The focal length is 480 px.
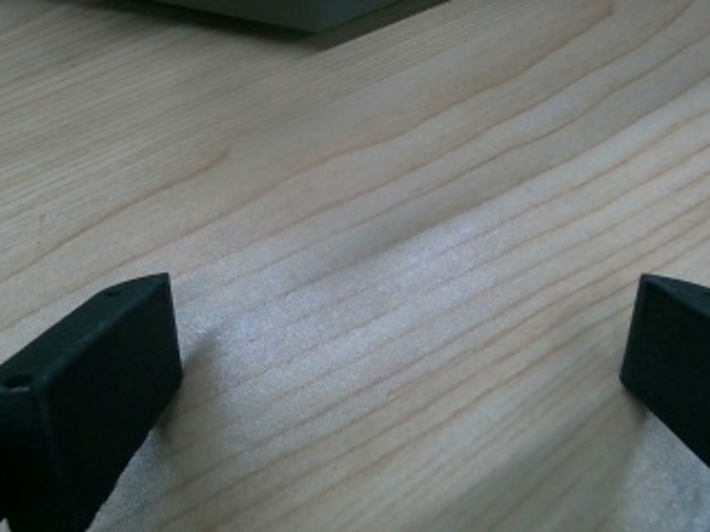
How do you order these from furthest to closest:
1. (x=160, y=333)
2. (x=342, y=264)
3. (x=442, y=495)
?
(x=342, y=264)
(x=442, y=495)
(x=160, y=333)

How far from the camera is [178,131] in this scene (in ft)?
0.56

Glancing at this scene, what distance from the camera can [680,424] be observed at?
8.8 centimetres

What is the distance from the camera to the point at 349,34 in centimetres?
19.9

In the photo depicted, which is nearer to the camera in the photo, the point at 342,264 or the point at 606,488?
the point at 606,488

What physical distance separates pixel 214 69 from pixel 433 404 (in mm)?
149

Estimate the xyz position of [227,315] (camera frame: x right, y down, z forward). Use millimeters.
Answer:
(-37, 14, 137)

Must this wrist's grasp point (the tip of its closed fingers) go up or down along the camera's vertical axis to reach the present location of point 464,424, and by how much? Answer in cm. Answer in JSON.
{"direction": "down", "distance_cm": 3.5}

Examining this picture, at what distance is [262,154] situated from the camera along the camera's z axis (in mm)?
166

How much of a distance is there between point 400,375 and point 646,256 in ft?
0.29

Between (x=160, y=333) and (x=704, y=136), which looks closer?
(x=160, y=333)

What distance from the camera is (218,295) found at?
0.459 feet

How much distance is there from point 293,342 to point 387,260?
0.124 ft

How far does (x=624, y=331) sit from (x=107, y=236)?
0.518 ft

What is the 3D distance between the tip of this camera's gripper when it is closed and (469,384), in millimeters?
37

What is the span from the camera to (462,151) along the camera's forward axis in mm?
169

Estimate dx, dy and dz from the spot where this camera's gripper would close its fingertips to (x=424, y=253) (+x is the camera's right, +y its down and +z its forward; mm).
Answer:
(12, -10, 36)

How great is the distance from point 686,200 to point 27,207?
21.8 centimetres

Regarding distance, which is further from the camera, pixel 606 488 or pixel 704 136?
pixel 704 136

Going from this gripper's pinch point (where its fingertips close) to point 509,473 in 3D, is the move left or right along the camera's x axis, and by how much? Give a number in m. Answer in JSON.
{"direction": "right", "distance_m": 0.029}

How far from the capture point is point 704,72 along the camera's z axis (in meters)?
0.19

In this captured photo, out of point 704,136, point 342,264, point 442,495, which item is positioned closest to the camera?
point 442,495

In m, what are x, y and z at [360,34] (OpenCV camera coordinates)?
(0.002, -0.096, 0.199)

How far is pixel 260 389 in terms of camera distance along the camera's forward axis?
12.7 centimetres

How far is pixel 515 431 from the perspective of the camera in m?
0.12

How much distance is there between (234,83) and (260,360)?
0.365 ft

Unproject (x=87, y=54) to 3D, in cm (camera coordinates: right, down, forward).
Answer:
(-10.7, -8.5, 18.9)
